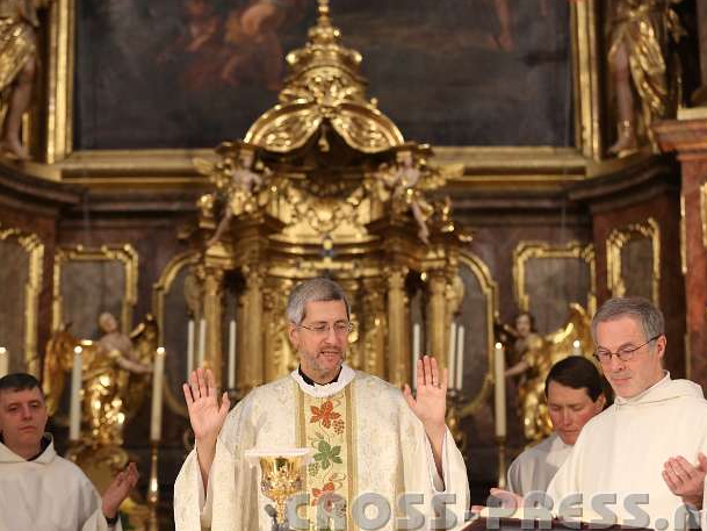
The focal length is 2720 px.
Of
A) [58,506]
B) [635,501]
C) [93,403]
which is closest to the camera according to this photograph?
[635,501]

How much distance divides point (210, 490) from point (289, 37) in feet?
30.2

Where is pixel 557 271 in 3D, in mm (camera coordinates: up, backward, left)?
(-38, -18015, -1351)

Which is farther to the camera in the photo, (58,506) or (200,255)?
(200,255)

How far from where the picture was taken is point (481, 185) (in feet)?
60.1

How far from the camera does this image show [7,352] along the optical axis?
1682cm

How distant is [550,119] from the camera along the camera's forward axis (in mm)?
18521

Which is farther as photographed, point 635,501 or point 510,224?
point 510,224

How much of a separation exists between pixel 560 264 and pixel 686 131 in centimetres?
239

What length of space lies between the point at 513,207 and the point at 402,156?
1.62 metres

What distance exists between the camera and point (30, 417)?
12.1 meters

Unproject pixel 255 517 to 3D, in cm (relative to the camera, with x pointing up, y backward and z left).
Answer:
(-95, -1023, 37)

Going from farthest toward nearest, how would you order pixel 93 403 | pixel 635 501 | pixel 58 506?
pixel 93 403
pixel 58 506
pixel 635 501

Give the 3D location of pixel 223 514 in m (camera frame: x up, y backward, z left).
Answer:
(-0.91, -9.93, 0.47)

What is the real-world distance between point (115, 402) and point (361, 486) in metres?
6.40

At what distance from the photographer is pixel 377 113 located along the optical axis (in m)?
17.0

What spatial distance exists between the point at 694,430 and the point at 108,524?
413cm

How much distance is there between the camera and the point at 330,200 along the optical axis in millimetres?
17620

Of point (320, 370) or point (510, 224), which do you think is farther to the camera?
point (510, 224)

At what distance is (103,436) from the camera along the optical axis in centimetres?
1635

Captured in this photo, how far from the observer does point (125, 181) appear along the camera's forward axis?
721 inches

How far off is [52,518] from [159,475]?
4.91 m

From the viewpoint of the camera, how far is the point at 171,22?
61.9ft
